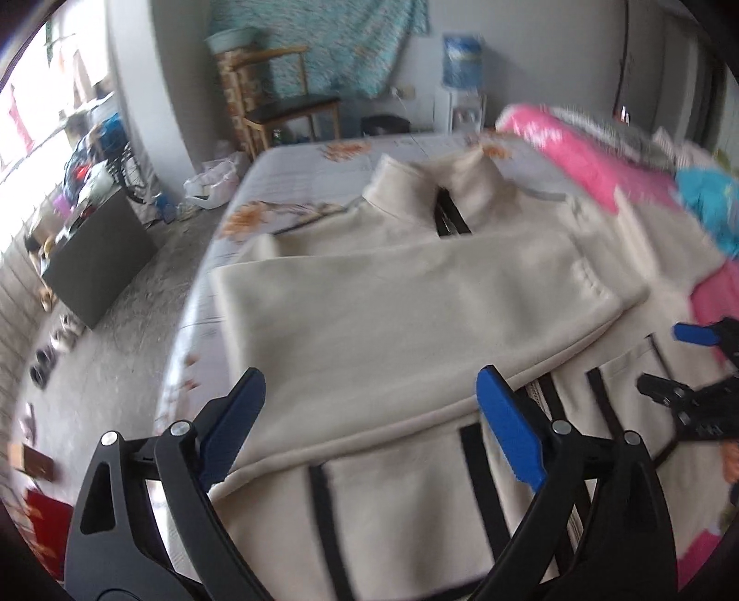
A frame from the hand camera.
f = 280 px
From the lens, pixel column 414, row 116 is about 63.5 inches away.
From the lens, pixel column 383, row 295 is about 9.3 inches away.
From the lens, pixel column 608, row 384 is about 6.7 inches away.
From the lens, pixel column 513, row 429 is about 2.9 inches away.
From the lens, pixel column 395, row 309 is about 8.8 inches away.
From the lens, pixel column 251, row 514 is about 5.3 inches away.
